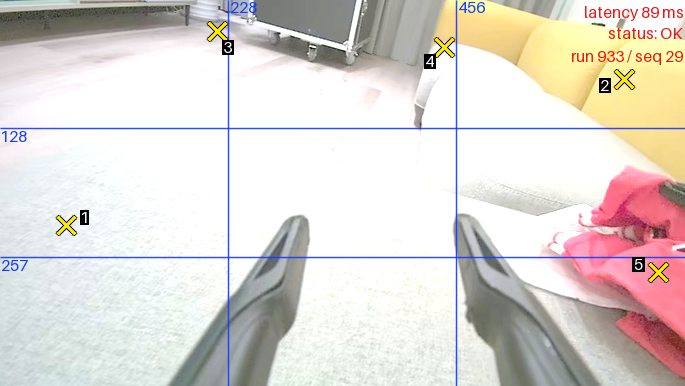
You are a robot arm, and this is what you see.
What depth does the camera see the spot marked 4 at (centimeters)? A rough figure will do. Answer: 215
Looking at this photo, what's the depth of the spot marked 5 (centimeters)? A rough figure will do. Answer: 21
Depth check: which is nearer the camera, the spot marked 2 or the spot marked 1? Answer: spot marked 1
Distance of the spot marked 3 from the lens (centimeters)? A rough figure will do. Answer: 269
